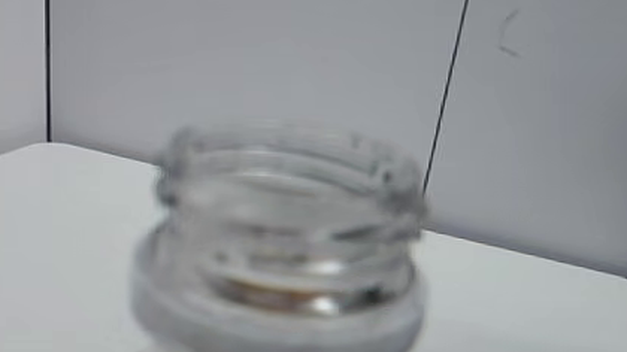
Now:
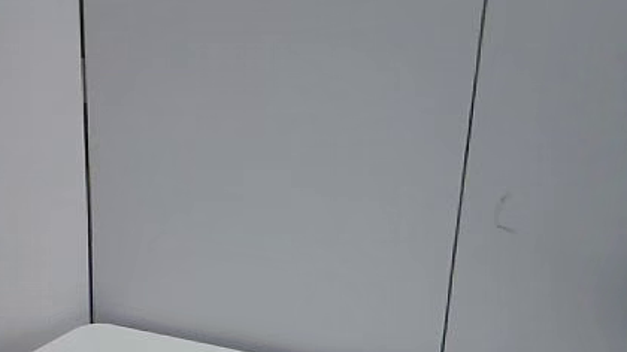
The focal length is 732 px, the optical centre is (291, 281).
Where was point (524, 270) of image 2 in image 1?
[523, 97]
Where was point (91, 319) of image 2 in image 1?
[48, 137]
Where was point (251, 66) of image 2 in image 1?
out of view
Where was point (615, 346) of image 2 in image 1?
[608, 184]
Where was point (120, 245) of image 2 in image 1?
[81, 53]
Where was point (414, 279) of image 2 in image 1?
[403, 104]
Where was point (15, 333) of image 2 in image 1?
out of view
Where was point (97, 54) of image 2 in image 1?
out of view
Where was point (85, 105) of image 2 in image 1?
out of view
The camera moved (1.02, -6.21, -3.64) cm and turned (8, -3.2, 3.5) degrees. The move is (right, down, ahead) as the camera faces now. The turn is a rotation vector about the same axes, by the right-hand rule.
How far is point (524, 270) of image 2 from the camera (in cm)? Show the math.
Match in image 1: (523, 97)
Lens distortion: small
With the camera's turn undone = (523, 97) rotated by (-8, 3.2, -3.5) degrees = (553, 185)
Shift in y = 185 − 270 = -85 px
Pixels from centre = 185 − 281 = -96 px
Depth = (focal length × move down − pixels from centre × move ahead) ÷ shift = (732 × (-6.21) − (-96) × (-3.64)) ÷ (-85) = (-4545.72 − 349.44) ÷ (-85) = -4895.16 ÷ (-85) = 57.6 cm
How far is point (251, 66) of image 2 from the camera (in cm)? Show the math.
Match in image 1: out of view, so can't triangulate
Depth ≈ 62.0 cm
